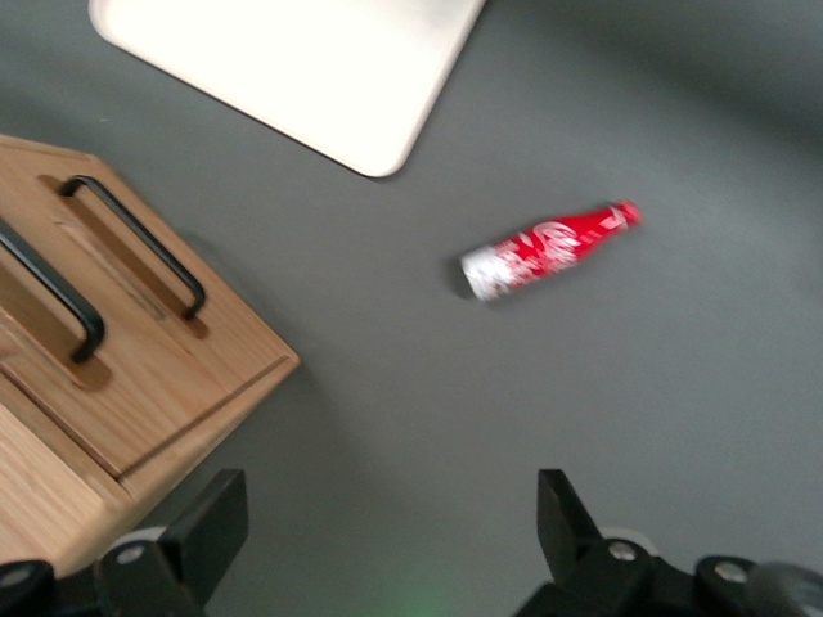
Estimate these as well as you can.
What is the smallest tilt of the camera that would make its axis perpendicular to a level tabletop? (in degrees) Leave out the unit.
11

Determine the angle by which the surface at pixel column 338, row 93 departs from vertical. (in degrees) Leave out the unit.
90

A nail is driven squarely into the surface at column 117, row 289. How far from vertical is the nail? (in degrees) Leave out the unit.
90

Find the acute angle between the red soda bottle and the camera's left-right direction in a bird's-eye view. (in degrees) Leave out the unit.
24

